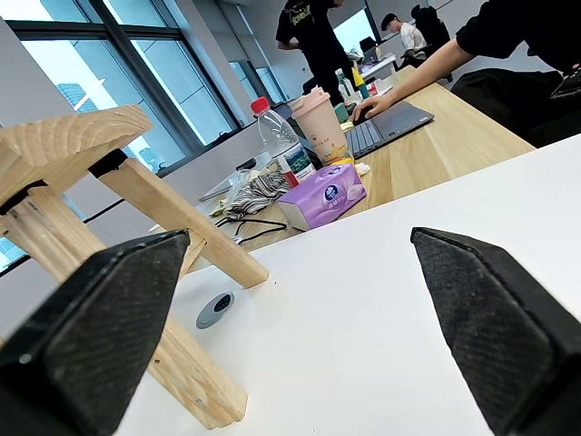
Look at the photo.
Which is more close to camera, the point at x=368, y=168 or the point at x=85, y=147?

The point at x=85, y=147

distance camera the point at x=481, y=391

67 mm

What's the camera's distance to the point at x=371, y=141?

688 mm

For this image, is the camera closer to the point at x=117, y=386 or not, when compared with the point at x=208, y=372?

Yes

